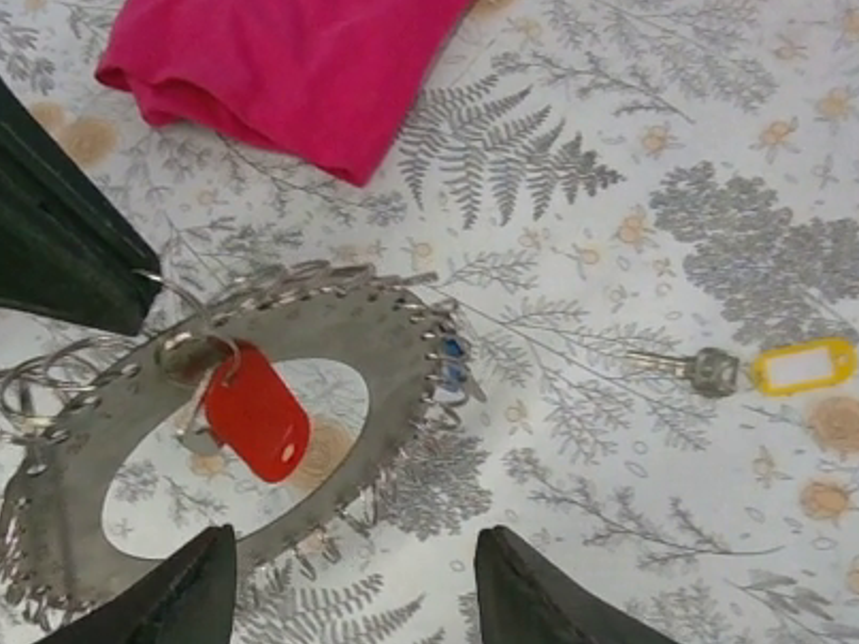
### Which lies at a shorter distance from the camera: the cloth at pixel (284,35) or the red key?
The red key is closer to the camera.

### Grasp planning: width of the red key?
Best guess: 19 millimetres.

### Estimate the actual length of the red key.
Roughly 30 millimetres at its longest.

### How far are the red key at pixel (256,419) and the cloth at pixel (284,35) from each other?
About 367 millimetres.

